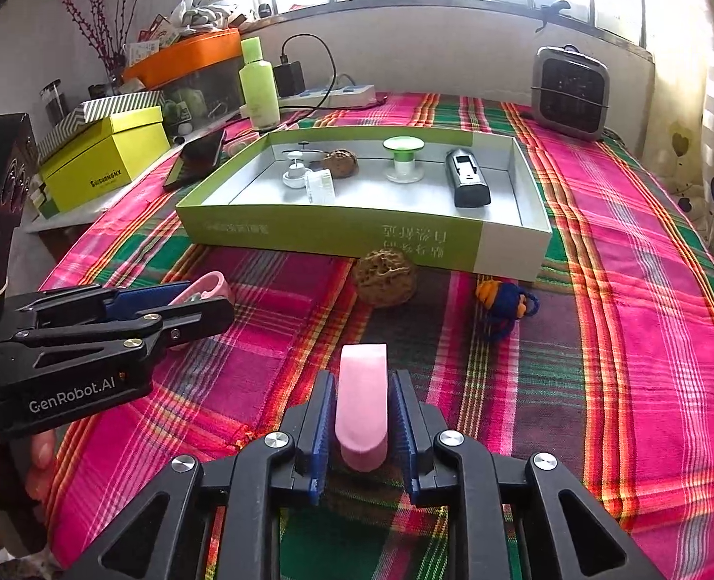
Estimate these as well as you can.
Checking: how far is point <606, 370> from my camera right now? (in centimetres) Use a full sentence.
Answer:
The estimated depth of point <606, 370> from the camera is 11.2 centimetres.
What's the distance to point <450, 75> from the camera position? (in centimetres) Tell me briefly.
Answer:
Point <450, 75> appears at a camera distance of 50.6 centimetres.
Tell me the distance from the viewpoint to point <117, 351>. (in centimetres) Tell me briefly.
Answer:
Point <117, 351> has a depth from the camera of 7.5 centimetres.
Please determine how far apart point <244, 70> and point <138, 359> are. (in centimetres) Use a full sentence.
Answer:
The vector from point <244, 70> to point <138, 359> has a length of 44.7 centimetres.
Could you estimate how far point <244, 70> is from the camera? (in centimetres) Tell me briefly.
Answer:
Point <244, 70> is at a depth of 34.8 centimetres.
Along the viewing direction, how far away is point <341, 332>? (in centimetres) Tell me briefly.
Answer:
The image puts point <341, 332> at a depth of 15.0 centimetres.
